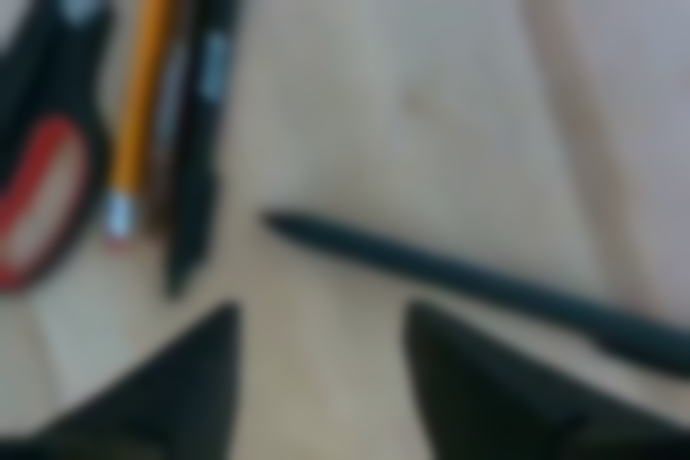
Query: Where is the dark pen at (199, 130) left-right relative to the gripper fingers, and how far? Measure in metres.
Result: Left 0.036 meters.
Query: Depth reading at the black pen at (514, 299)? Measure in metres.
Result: 0.148 meters.
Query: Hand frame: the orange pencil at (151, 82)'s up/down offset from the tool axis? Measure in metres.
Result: Up 0.045 meters.
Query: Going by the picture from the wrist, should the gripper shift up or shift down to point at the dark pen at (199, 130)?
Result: Up.
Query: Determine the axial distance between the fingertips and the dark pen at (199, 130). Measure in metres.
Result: 0.066 meters.
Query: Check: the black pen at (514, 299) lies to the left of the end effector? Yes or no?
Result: No.
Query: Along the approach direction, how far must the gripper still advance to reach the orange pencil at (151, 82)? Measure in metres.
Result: 0.075 meters.
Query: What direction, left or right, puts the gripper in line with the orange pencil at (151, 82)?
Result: Left.
